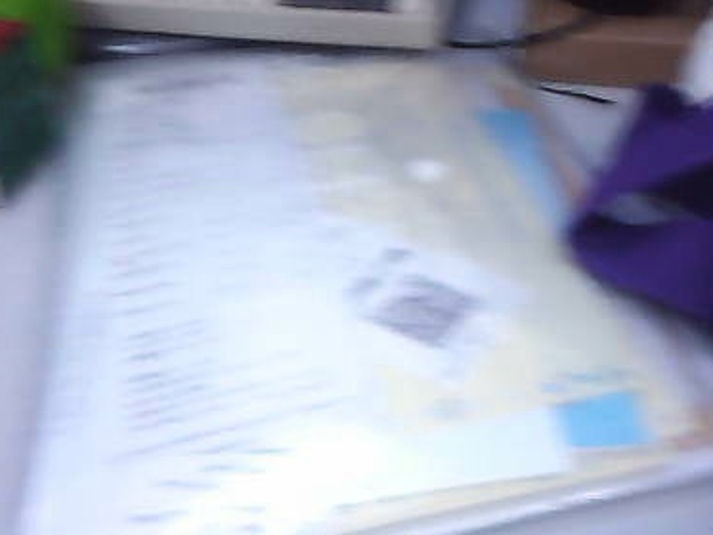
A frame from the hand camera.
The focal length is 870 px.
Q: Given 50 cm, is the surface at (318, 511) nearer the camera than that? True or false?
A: True
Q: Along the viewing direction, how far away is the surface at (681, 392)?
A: Relative to the camera, the surface at (681, 392) sits at a depth of 26.5 cm.
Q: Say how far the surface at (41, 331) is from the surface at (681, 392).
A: In the real scene, the surface at (41, 331) and the surface at (681, 392) are separated by 21.5 cm, point to point.
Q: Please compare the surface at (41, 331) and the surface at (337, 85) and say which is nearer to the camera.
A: Of the surface at (41, 331) and the surface at (337, 85), nearest the camera position is the surface at (41, 331).
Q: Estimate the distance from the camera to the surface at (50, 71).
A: Along the camera's viewing axis, the surface at (50, 71) is 42.3 cm out.
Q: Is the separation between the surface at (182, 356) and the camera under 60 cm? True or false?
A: True
